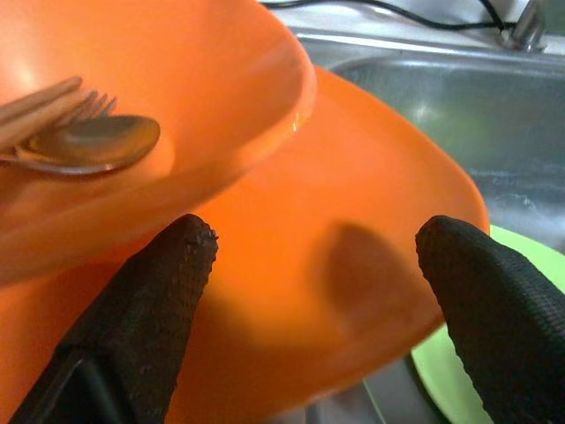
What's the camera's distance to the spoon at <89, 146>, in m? The spoon at <89, 146> sits about 0.142 metres away.
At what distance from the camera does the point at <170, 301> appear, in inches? Somewhere near 2.8 inches.
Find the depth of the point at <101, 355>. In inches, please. Close to 2.2 inches.
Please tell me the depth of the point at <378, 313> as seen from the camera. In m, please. I'd say 0.106 metres.
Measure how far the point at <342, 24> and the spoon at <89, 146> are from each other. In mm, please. Estimated: 291 millimetres.
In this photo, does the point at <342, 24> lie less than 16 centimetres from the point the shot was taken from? No
